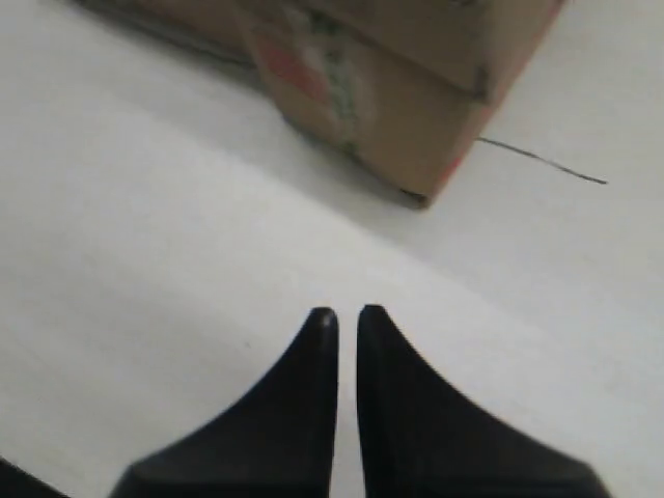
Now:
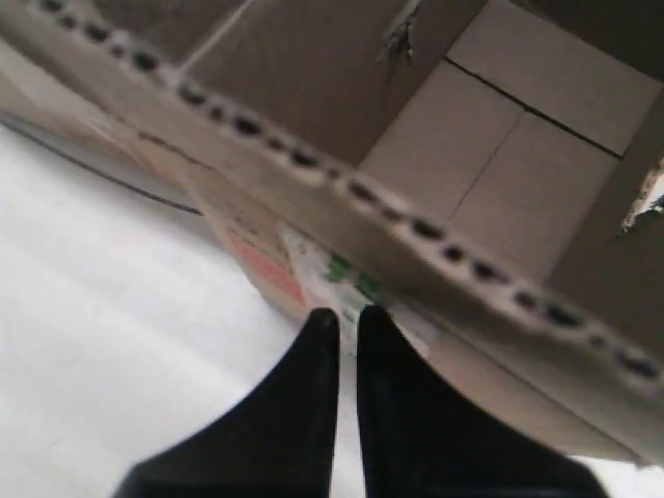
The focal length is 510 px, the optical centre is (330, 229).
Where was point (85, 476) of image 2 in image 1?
[165, 234]
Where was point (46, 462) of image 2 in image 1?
[138, 225]
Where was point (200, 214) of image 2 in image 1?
[233, 59]
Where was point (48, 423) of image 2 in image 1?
[137, 201]
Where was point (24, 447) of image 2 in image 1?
[122, 216]
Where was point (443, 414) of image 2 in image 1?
on the gripper
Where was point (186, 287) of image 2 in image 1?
[226, 112]
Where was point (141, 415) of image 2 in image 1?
[200, 197]
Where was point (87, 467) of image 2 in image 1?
[166, 228]
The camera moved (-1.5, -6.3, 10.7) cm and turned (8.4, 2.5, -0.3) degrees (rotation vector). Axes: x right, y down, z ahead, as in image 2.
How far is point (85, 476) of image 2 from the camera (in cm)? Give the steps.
Same point in image 1: (165, 234)
Lens distortion: small
With the camera's turn undone = (165, 234) rotated by (-8.4, -2.5, 0.3) degrees = (138, 309)
Shift in y = 309 − 476 = -167 px
Pixels from centre = 309 − 229 = 80 px
Depth = (focal length × move down − pixels from centre × move ahead) / shift = (510 × (-6.3) − 80 × 10.7) / (-167) = (-3213 − 856) / (-167) = -4069 / (-167) = 24.4 cm
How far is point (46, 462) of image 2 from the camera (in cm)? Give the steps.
Same point in image 1: (138, 225)
Lens distortion: small
With the camera's turn undone = (138, 225) rotated by (-8.4, -2.5, 0.3) degrees = (110, 300)
Shift in y = 300 − 462 = -162 px
Pixels from centre = 300 − 229 = 71 px
Depth = (focal length × move down − pixels from centre × move ahead) / shift = (510 × (-6.3) − 71 × 10.7) / (-162) = (-3213 − 759.7) / (-162) = -3972.7 / (-162) = 24.5 cm
